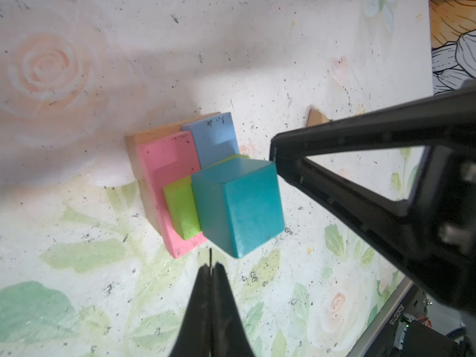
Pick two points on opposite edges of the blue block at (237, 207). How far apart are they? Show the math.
Actual size: about 3.9 cm
Edge pixels: (198, 216), (280, 199)
Size in the image = sqrt((280 - 198)^2 + (216 - 199)^2) = 84 px
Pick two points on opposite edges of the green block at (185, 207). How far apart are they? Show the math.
Actual size: about 1.3 cm
Edge pixels: (169, 212), (195, 205)
Size in the image = sqrt((195 - 169)^2 + (212 - 205)^2) = 27 px
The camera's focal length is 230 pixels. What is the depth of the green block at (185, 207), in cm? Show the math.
Distance = focal length * actual size / size in the image = 230 * 1.3 / 27 = 11.1 cm
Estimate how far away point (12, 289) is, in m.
0.127
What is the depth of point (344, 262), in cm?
29.5
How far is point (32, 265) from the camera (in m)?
0.131
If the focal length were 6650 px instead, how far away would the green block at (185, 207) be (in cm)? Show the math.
Distance = focal length * actual size / size in the image = 6650 * 1.3 / 27 = 320.2 cm
